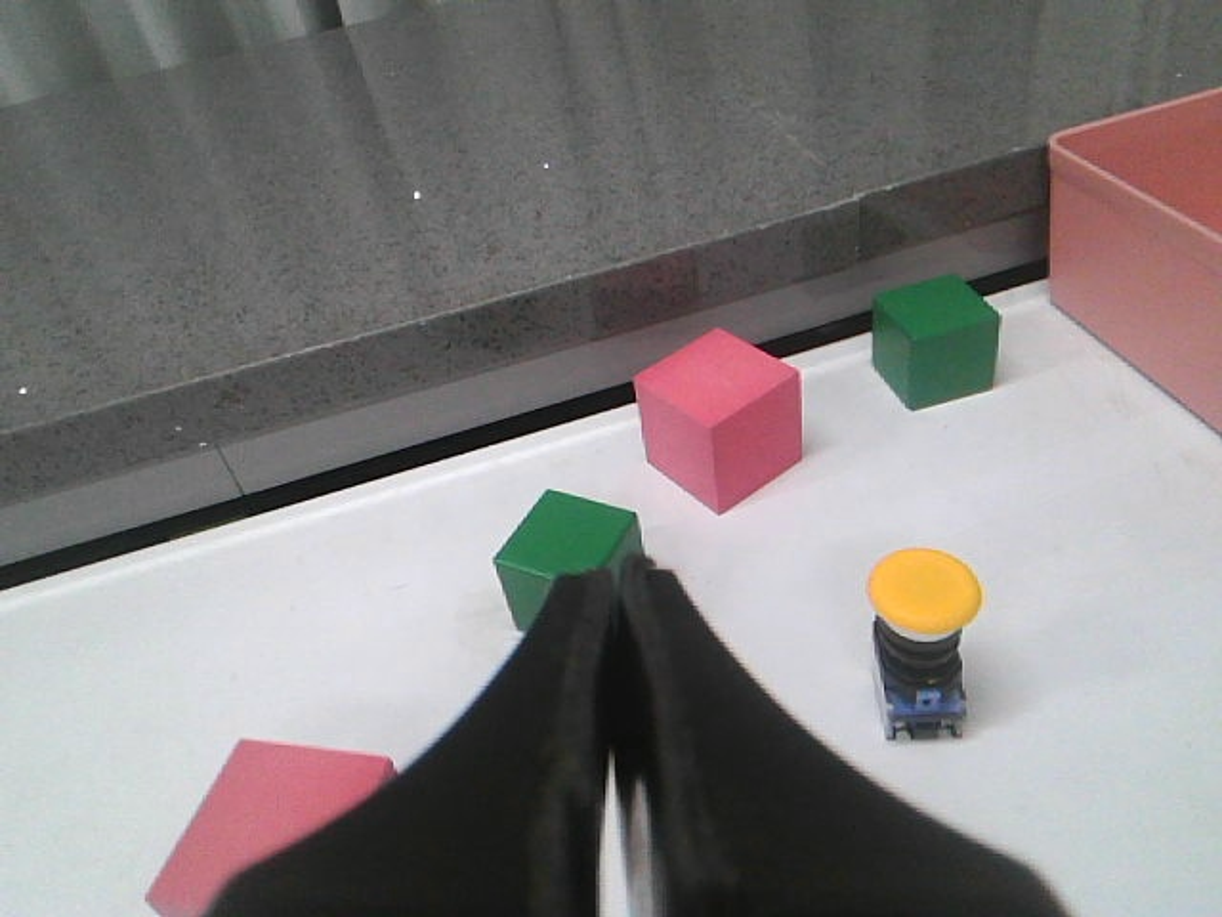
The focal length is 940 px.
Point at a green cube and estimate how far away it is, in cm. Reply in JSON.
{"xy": [564, 554], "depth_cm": 40.7}
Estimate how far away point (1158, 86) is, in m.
0.60
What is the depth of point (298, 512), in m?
0.53
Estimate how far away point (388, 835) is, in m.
0.06
